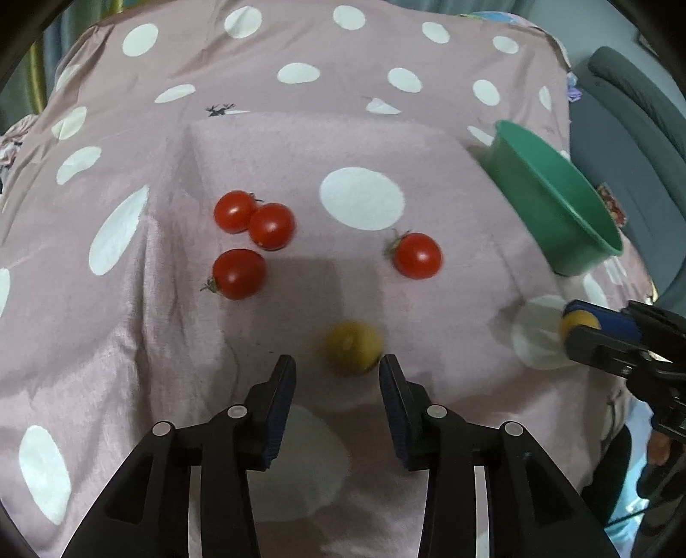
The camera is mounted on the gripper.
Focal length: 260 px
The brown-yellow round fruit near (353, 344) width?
Maybe 1.2 inches.
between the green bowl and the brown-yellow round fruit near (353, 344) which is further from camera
The green bowl lies farther out.
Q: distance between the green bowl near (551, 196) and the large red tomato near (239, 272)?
They're about 9.2 inches apart.
